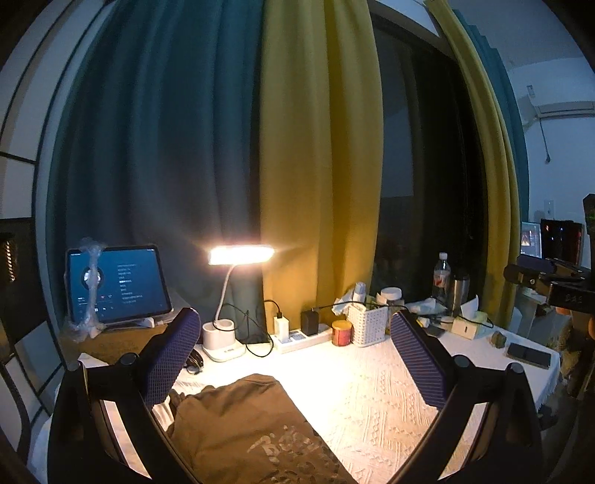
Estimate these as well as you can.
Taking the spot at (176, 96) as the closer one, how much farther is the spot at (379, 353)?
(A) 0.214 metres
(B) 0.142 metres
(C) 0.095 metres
B
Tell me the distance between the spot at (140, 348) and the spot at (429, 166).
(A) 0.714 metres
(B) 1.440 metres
B
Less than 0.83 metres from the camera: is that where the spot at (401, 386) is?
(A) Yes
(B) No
A
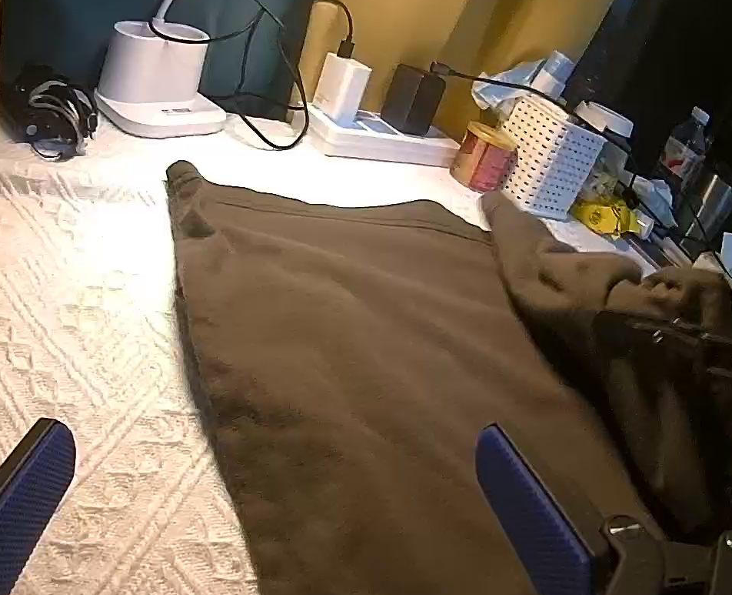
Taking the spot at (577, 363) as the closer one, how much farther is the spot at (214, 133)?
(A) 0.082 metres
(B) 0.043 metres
A
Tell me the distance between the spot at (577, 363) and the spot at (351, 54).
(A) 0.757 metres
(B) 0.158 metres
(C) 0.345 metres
C
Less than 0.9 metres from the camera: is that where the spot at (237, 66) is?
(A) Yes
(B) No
A
